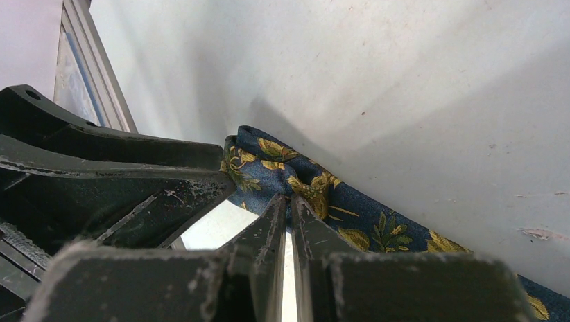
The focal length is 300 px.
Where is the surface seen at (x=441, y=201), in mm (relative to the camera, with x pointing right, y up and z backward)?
(60, -16, -113)

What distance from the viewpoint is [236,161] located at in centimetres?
15.9

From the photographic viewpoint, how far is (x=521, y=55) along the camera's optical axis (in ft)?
0.294

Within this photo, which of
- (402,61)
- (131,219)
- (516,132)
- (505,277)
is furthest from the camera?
(131,219)

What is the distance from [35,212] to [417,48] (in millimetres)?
168

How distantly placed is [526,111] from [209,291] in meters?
0.106

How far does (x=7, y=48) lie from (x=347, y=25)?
51.8 cm

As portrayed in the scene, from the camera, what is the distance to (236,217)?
20.9 centimetres

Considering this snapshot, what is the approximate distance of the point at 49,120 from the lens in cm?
16.2

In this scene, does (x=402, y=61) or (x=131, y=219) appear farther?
(x=131, y=219)

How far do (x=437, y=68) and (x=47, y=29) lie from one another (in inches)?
20.51

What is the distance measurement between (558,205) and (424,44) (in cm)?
6.8

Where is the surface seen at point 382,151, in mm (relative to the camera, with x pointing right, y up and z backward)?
(41, 4, -126)

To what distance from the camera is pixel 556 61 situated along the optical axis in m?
0.085

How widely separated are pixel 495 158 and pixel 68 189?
16.8cm

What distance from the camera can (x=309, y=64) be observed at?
14.3 cm

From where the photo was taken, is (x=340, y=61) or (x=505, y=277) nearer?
(x=505, y=277)

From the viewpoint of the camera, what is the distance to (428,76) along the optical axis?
0.109 meters

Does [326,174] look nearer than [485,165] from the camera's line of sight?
No

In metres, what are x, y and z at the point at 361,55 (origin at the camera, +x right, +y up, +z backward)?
(0.032, 0.044, -0.124)

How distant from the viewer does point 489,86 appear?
0.096 m

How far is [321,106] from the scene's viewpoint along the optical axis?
0.143 m

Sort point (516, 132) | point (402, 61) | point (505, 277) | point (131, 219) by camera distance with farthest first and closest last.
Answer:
point (131, 219)
point (402, 61)
point (516, 132)
point (505, 277)
